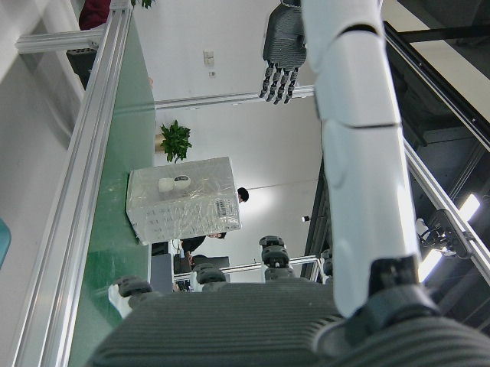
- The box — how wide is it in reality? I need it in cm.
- approximately 19.5 cm
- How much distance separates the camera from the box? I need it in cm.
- approximately 61.5 cm
